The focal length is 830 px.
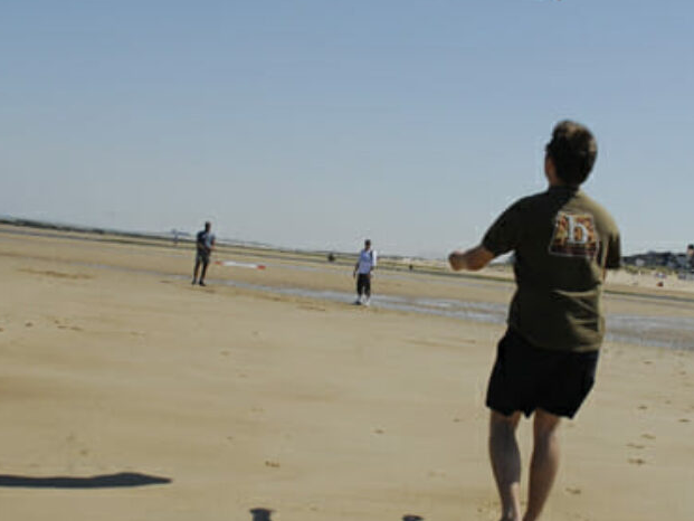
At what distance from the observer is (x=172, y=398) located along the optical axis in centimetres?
638

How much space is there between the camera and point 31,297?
13770 mm

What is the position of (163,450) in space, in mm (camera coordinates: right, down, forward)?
(-1053, 1094, 4871)

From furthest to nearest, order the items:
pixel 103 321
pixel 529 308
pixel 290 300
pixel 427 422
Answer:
pixel 290 300 → pixel 103 321 → pixel 427 422 → pixel 529 308

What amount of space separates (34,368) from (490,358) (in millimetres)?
6179

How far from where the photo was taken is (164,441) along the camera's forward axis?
5077mm

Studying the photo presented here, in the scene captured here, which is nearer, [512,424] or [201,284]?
[512,424]

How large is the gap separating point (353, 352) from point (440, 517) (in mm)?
6507

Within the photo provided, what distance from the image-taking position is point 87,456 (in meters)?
4.59

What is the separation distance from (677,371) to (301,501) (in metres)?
9.06

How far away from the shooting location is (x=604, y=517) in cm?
408

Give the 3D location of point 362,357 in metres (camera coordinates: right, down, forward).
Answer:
(0.19, 1.17, 10.02)

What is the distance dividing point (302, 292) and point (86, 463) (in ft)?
74.1

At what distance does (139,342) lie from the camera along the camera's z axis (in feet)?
30.6

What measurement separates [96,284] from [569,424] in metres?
15.4

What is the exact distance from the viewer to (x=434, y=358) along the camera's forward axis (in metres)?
10.6

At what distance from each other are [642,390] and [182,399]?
5221mm

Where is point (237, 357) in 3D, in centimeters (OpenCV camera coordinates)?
(-116, 103, 893)

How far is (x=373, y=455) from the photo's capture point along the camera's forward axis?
5077mm

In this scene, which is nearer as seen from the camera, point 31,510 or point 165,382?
point 31,510

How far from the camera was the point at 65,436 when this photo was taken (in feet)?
16.4

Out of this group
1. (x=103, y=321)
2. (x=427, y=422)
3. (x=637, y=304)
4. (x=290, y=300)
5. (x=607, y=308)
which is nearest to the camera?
(x=427, y=422)

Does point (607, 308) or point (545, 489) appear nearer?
point (545, 489)
